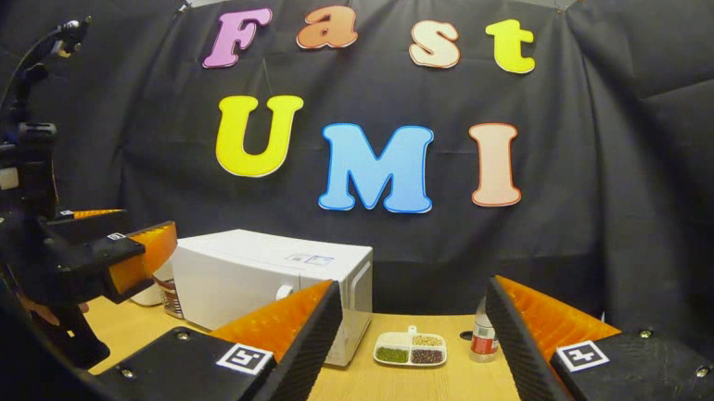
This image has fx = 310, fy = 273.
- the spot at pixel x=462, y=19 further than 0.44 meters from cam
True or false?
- True
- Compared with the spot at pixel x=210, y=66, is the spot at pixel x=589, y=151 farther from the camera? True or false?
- False
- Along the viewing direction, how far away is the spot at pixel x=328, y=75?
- 0.925 meters
